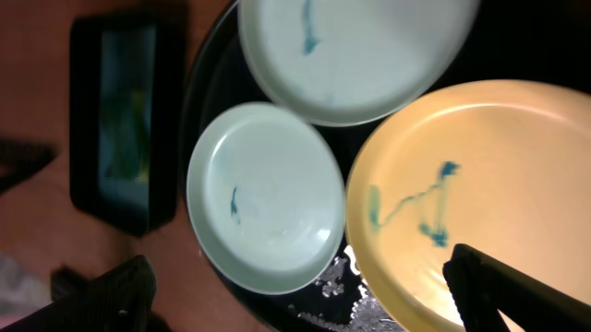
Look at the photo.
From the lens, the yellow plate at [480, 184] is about 209 millimetres away.
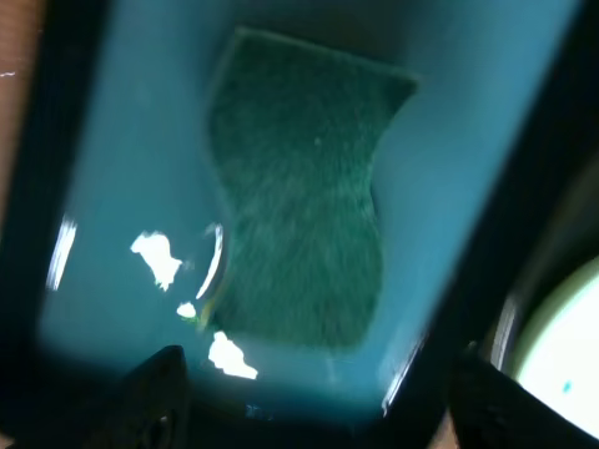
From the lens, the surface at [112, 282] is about 177 millimetres away.
